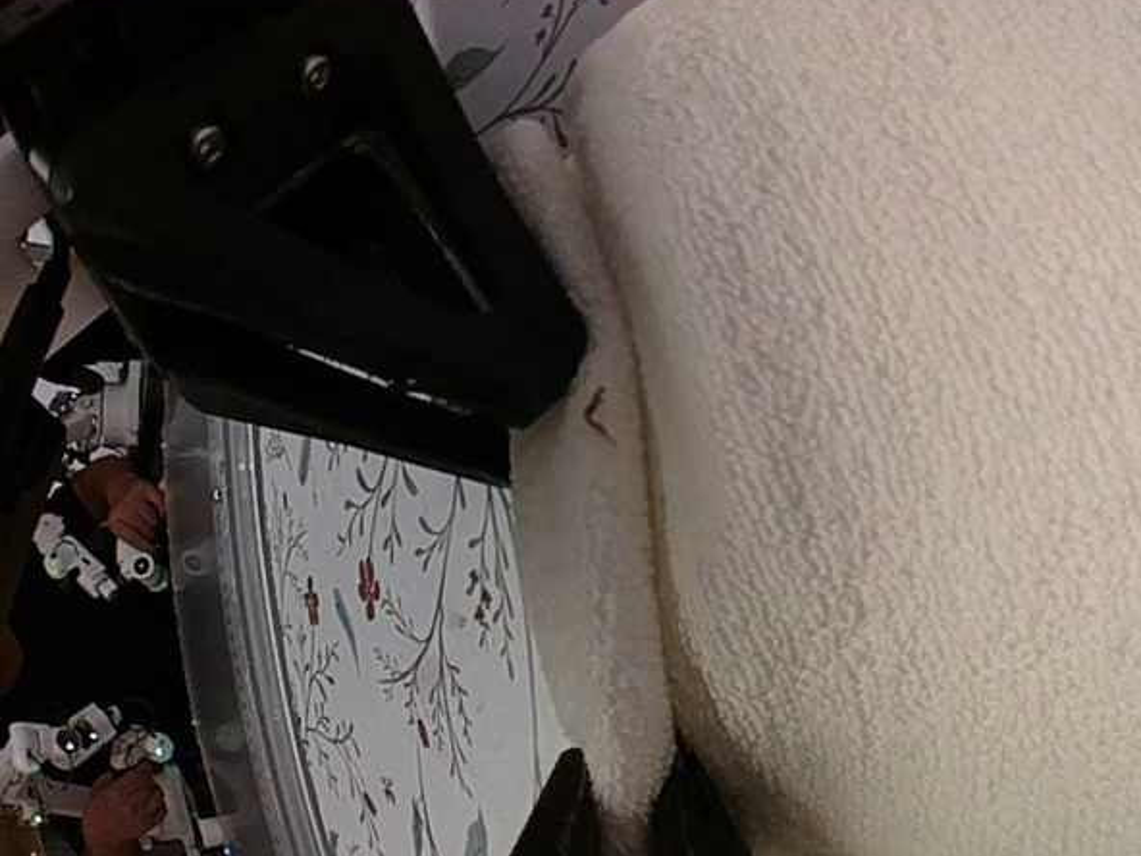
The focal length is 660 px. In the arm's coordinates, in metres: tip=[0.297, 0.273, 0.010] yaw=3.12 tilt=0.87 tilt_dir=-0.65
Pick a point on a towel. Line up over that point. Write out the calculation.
Towel: at (910, 218)
Spot straight below the gripper: (629, 771)
Error right in the image ≈ 0.046 m
Error up in the image ≈ 0.072 m
Image right, in the arm's axes = (cos(yaw), sin(yaw)) = (cos(3.12), sin(3.12)) = (-1.000, 0.022)
Image up, in the arm's axes = (-sin(yaw), cos(yaw)) = (-0.022, -1.000)
Move = error right × image right + error up × image up = 0.046 × (-1.000, 0.022) + 0.072 × (-0.022, -1.000) = (-0.048, -0.071) m
Target = tip + move = (0.297, 0.273) + (-0.048, -0.071) = (0.249, 0.202) m
Distance to move = √((-0.048)² + (-0.071)²) = 0.086 m
Lined up to begin with (within 0.02 m)? 0.086 ≥ 0.02, so no
